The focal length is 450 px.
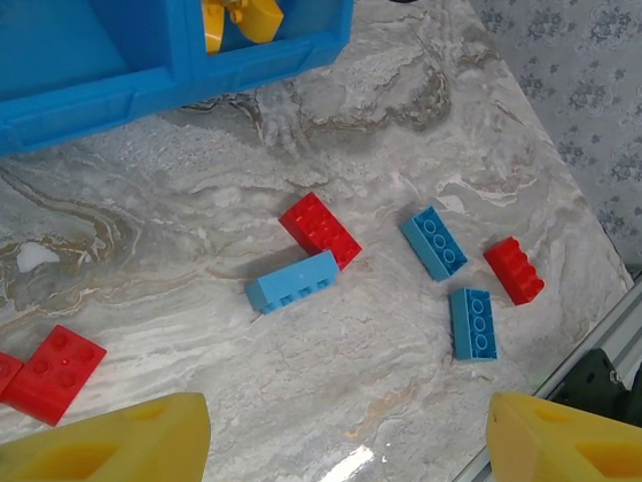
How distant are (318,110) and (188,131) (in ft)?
0.411

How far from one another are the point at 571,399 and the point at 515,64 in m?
0.487

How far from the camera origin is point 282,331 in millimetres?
338

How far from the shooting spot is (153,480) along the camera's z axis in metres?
0.070

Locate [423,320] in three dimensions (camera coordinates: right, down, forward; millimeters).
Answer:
(91, 71, 396)

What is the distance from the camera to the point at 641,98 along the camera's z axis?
55.0cm

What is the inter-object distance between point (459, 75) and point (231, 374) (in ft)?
1.425

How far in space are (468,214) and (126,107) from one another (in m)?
0.332

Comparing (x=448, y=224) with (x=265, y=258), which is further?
(x=448, y=224)

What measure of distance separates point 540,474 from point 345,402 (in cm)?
28.7

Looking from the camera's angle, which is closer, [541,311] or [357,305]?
[357,305]

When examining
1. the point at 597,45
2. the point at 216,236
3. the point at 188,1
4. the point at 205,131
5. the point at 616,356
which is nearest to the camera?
the point at 188,1

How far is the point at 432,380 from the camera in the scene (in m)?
0.380

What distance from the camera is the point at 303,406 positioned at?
1.068 feet

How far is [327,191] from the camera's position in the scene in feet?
1.304

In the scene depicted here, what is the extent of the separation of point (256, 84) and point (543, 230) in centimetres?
36.3

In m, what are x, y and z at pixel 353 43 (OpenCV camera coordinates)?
(0.035, -0.208, 0.475)

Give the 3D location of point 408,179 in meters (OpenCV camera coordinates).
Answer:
(0.087, -0.061, 0.444)

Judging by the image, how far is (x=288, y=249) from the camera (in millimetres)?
362

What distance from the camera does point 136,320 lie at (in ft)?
0.978

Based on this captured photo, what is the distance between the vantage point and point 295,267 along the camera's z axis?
323 millimetres

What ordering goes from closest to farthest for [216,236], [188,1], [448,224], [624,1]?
1. [188,1]
2. [216,236]
3. [448,224]
4. [624,1]
